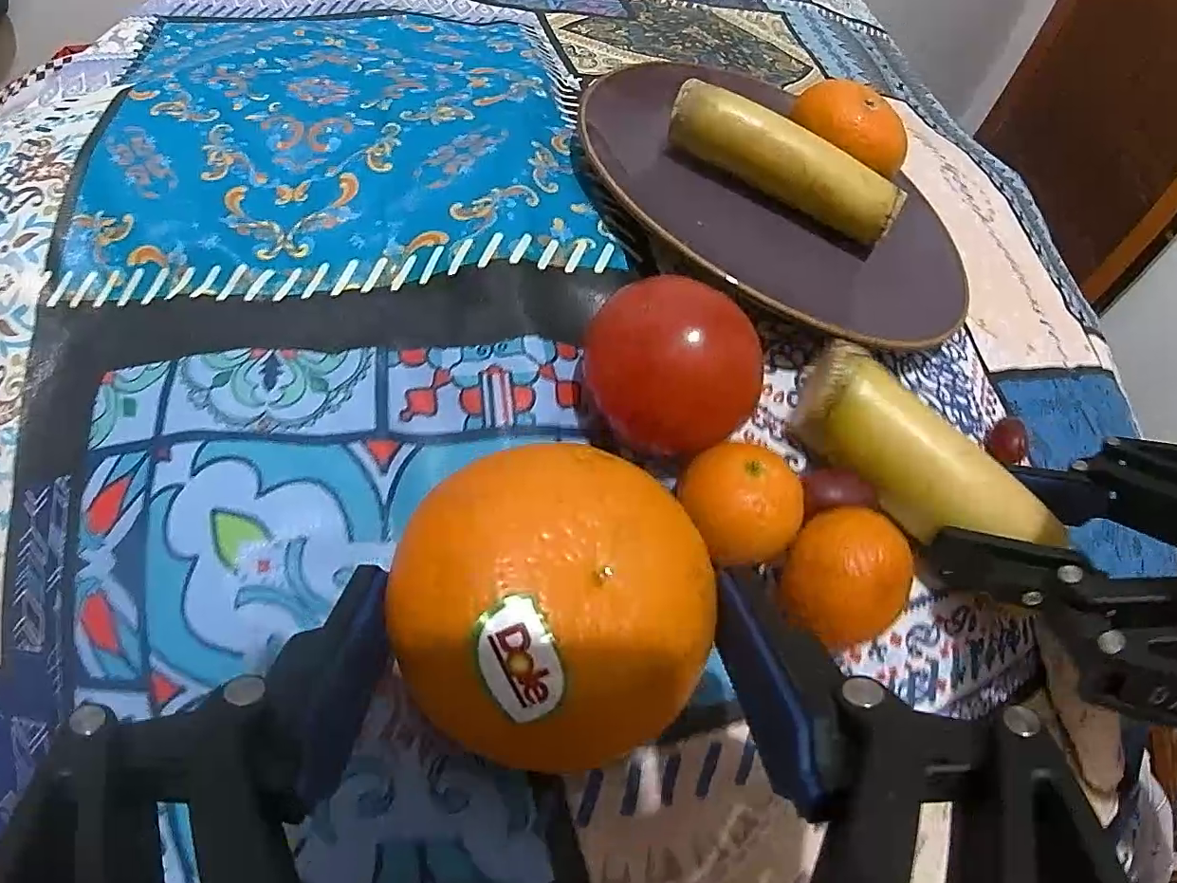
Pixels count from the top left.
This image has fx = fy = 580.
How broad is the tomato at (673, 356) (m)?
My estimate is 0.048m.
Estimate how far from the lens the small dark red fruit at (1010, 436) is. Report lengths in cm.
Around 18.6cm.
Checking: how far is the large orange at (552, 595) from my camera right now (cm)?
About 9.0cm.
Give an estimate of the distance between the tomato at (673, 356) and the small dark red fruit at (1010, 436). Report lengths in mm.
Somewhere around 165mm.
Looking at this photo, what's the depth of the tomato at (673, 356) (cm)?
Looks like 14.1cm.
